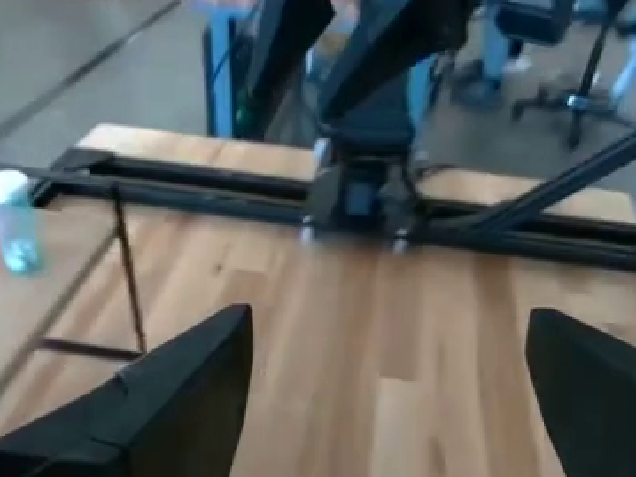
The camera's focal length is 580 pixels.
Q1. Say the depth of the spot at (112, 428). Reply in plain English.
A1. Estimated at 2.5 in.

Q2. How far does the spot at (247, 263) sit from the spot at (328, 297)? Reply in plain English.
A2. ~3.9 in

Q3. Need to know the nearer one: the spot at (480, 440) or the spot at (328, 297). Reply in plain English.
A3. That's the spot at (480, 440).

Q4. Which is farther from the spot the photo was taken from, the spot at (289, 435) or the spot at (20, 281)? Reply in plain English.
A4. The spot at (289, 435) is further.

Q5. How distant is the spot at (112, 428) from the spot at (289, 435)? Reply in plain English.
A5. It's about 16.3 in.

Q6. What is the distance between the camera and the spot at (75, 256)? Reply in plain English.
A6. Close to 15.2 in.

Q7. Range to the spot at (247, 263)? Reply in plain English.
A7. Close to 24.6 in.

